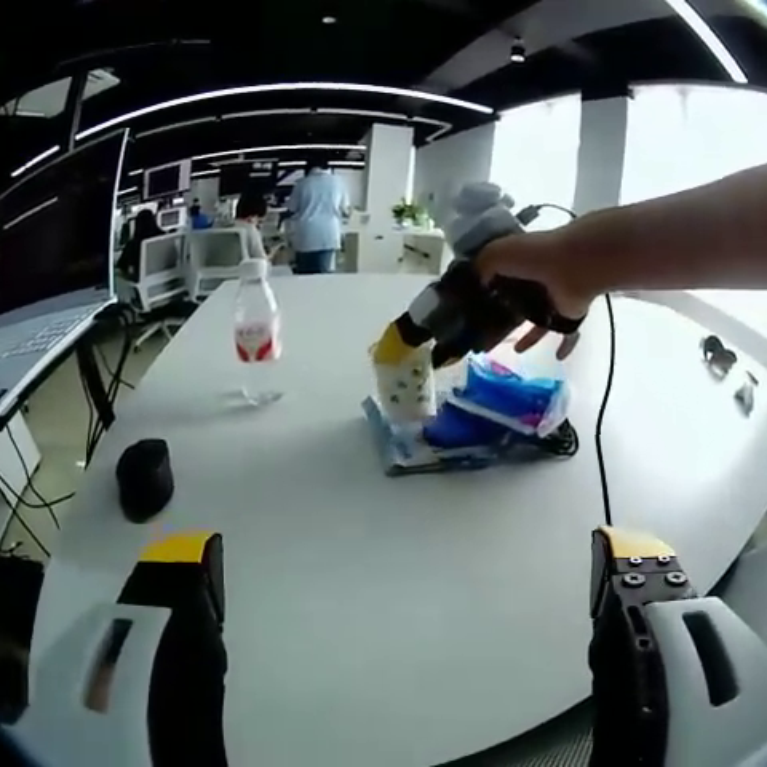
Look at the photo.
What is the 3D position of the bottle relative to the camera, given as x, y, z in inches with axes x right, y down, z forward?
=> [-6.0, -1.9, 14.0]
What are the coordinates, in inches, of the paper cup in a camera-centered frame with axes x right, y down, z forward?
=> [0.4, -0.3, 12.9]
